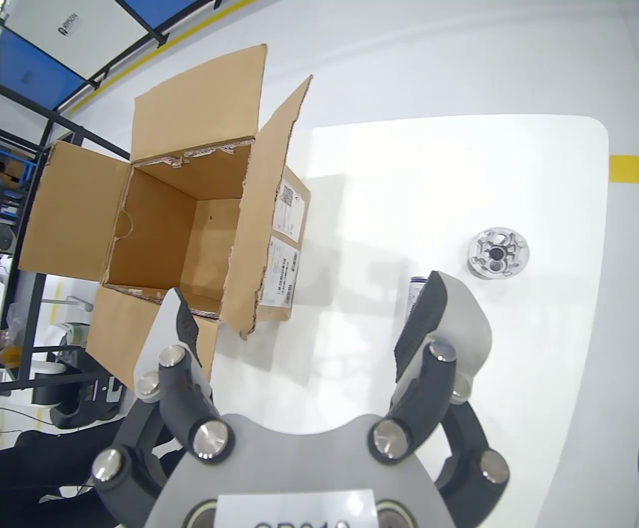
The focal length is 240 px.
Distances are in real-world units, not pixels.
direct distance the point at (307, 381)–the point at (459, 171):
389 mm
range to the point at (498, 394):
272 mm
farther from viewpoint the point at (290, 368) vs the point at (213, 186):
the point at (213, 186)
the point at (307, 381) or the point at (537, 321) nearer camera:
the point at (537, 321)
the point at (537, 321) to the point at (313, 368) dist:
302 mm
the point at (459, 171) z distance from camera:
338 mm
